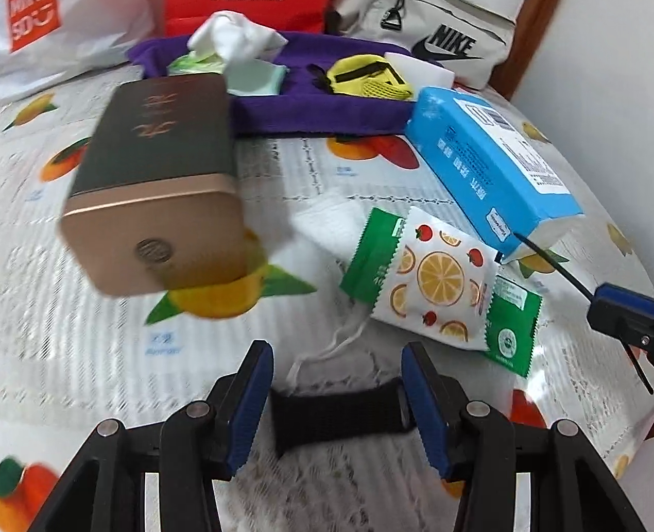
Between the fruit-print tablecloth at (85, 374) and the blue tissue pack at (492, 168), what's closest to the camera?
Answer: the fruit-print tablecloth
How far away does the purple cloth tray at (322, 109) sit from the point where this was shot? No need to be exact.
Answer: about 9 in
What's the as-the-crow-flies distance from the green sponge at (255, 78) to the blue tissue pack at (492, 168)? No need to be exact.
Answer: about 8 in
Need depth of the spot at (411, 19) from the camera. No need to be exact.
Answer: about 14 in
Report the depth value at the white mask at (338, 225). No need to be exact.
Answer: about 8 in
Please identify which of the white cloth at (235, 36) and the green sponge at (255, 78) is nearest the camera.
Answer: the white cloth
I'm checking: the white foam block at (420, 65) further than 20 in from the camera? Reply YES or NO.
Answer: NO
